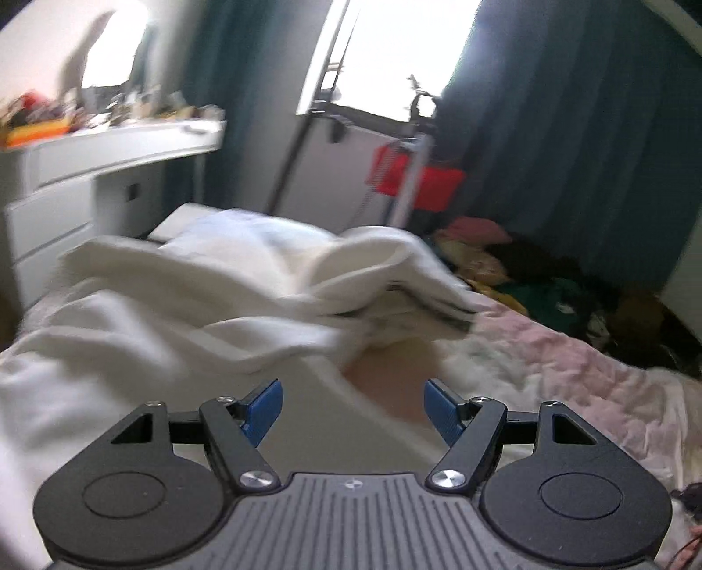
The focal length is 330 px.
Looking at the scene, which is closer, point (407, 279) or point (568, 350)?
point (407, 279)

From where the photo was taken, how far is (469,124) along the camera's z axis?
4.298 ft

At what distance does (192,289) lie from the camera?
0.329m

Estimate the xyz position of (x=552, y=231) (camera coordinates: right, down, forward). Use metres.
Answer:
(1.026, -0.387, 1.454)

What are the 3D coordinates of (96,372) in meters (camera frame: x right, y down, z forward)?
(-0.230, 0.059, 0.223)

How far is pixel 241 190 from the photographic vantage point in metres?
1.763

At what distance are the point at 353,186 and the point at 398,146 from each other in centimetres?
57.6

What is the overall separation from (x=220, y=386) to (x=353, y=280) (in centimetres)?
19.4

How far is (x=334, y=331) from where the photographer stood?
35.7cm

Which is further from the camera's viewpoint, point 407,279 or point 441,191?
point 441,191

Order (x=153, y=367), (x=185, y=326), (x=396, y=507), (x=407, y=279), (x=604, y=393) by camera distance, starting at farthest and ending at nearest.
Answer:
1. (x=604, y=393)
2. (x=407, y=279)
3. (x=185, y=326)
4. (x=153, y=367)
5. (x=396, y=507)

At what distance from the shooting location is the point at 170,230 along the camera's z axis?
3.322 feet

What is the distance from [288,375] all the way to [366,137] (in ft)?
5.010

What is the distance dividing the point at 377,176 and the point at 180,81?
136.2 centimetres

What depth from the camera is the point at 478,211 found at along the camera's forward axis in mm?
1509

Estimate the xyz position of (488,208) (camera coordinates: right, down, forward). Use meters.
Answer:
(0.667, -0.489, 1.493)

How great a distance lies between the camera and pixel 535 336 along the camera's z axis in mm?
589

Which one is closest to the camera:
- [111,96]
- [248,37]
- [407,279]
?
[407,279]

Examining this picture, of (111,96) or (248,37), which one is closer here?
(111,96)

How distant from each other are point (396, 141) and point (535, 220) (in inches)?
34.38

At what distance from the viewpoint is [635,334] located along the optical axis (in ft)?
3.769

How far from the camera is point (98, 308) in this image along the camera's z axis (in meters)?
0.279

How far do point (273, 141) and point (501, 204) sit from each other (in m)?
1.251
